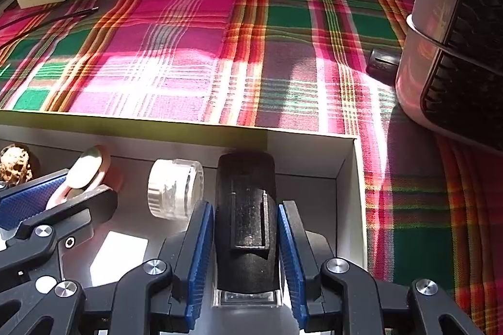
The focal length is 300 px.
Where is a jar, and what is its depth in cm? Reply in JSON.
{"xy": [175, 188], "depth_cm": 11.5}
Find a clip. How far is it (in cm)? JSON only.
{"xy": [90, 169], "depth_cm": 13.0}
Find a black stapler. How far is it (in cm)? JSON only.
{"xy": [247, 222], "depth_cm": 10.9}
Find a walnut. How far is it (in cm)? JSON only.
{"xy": [13, 164], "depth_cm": 12.8}
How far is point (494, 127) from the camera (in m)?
0.122
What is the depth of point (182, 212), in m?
0.115
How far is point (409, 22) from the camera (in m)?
0.131
